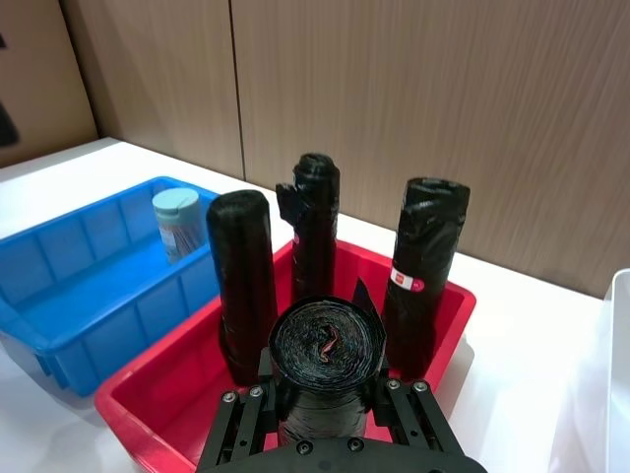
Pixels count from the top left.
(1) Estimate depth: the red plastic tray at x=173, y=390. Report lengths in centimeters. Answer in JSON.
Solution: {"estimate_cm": 28.4}
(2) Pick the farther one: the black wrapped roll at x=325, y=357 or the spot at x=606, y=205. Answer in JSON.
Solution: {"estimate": "spot at x=606, y=205"}
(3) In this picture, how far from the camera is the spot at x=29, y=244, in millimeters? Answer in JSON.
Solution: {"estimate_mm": 381}
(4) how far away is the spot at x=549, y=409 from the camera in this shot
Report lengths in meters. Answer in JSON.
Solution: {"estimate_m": 0.313}
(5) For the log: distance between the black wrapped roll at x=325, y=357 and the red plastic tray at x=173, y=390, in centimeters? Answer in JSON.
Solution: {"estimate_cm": 19.8}
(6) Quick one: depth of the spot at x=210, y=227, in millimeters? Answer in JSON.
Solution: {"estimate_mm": 246}
